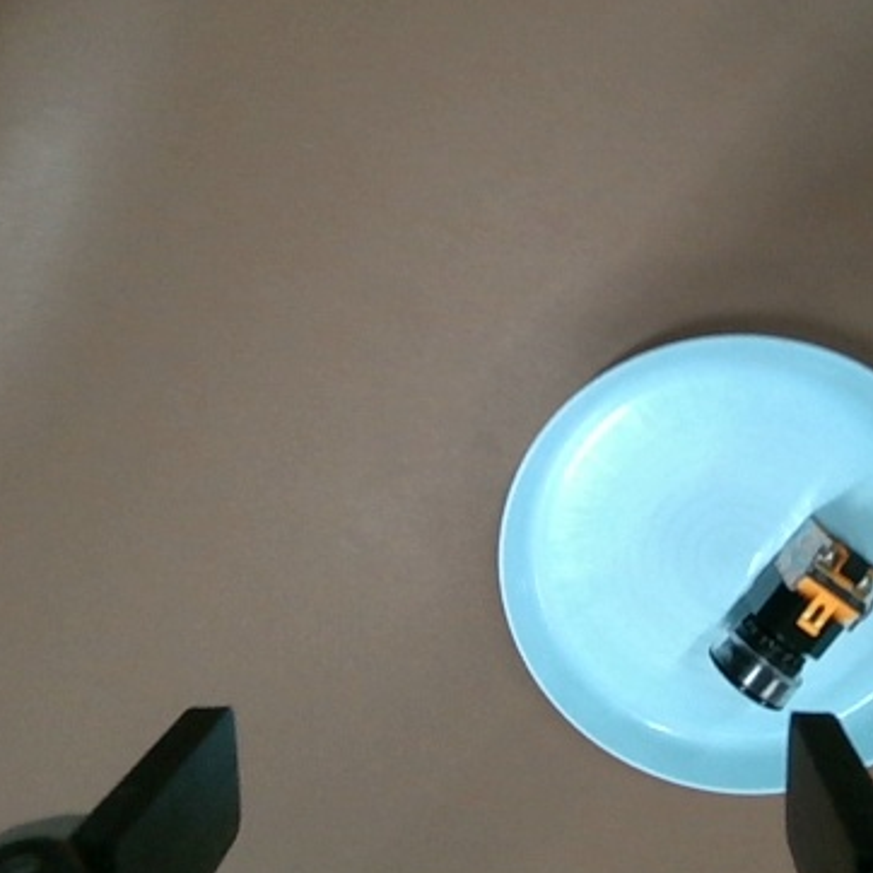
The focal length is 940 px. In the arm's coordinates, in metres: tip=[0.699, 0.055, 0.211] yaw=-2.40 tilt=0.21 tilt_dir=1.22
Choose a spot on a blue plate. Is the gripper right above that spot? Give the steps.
Blue plate: at (674, 473)
Going straight down, the gripper lands at: (642, 474)
Offset right in the image: about 0.012 m
Offset up in the image: about 0.000 m
Image right, in the arm's axes = (cos(yaw), sin(yaw)) = (cos(-2.40), sin(-2.40)) = (-0.737, -0.675)
Image up, in the arm's axes = (-sin(yaw), cos(yaw)) = (0.675, -0.737)
Move = offset right * image right + offset up * image up = 0.012 * (-0.737, -0.675) + 0.000 * (0.675, -0.737) = (-0.009, -0.008) m
Goal = tip + move = (0.699, 0.055) + (-0.009, -0.008) = (0.690, 0.047) m
Distance to move = sqrt((-0.009)^2 + (-0.008)^2) = 0.012 m
Lined up (within 0.02 m)? 0.012 < 0.02, so yes
